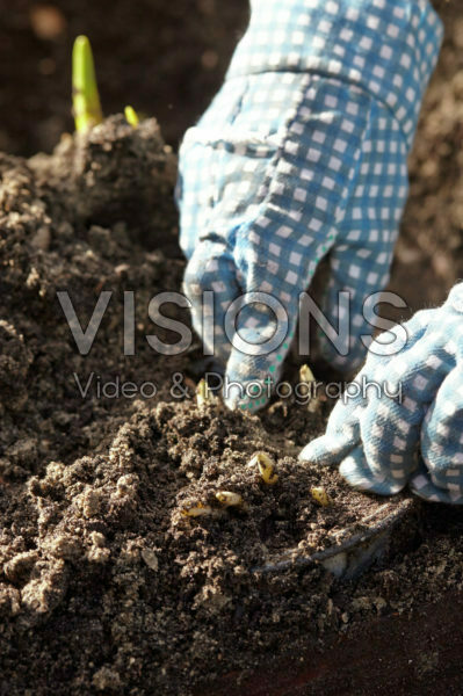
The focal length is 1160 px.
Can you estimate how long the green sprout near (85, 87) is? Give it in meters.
0.048 metres
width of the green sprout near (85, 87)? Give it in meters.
0.013 metres
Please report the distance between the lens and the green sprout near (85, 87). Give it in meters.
0.597 metres
